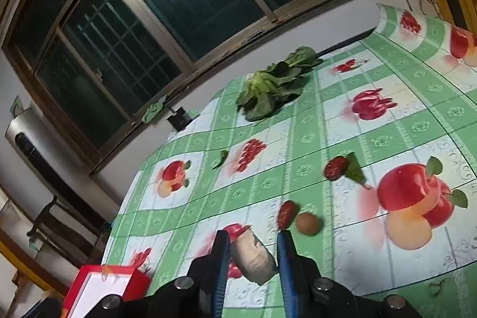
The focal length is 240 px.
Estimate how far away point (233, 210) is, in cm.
31.7
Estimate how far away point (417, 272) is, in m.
0.129
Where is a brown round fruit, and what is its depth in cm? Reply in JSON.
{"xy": [307, 224], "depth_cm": 20.6}
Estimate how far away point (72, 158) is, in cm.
167.4
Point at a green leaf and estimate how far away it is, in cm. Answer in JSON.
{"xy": [353, 172], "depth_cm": 23.2}
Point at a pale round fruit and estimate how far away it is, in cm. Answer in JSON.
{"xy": [408, 230], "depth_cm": 15.7}
